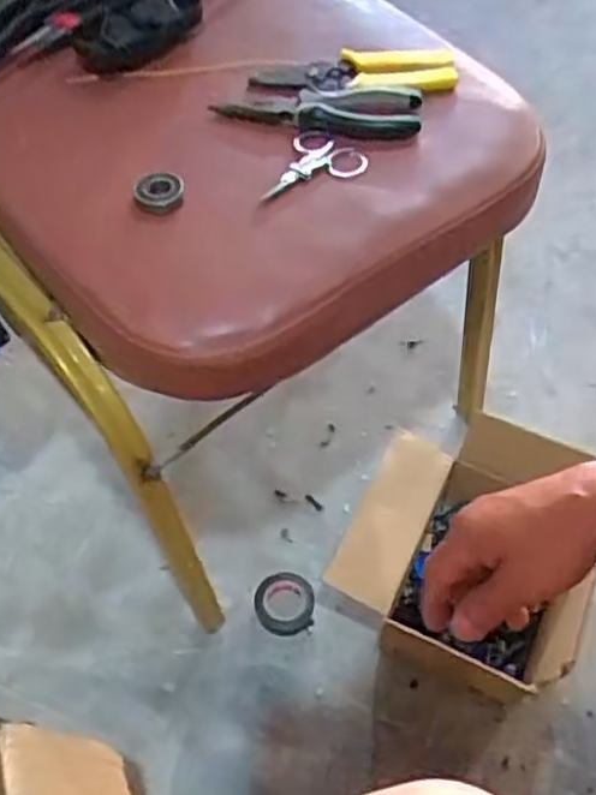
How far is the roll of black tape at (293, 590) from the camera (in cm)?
85.1
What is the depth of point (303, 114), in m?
0.597
